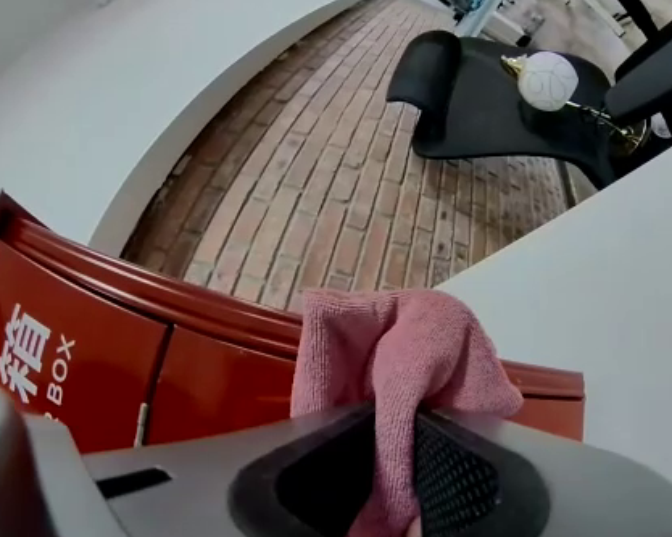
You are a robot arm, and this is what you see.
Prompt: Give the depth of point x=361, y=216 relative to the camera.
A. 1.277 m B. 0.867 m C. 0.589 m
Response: C

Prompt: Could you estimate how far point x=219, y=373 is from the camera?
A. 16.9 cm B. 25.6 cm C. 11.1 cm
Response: C

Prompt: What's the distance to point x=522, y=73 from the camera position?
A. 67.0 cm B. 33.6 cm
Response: B

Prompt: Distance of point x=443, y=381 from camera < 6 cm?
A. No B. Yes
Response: A

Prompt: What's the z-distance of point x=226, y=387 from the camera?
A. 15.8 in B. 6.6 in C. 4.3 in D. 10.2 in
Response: C

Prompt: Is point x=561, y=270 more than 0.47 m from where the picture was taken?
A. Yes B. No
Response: B

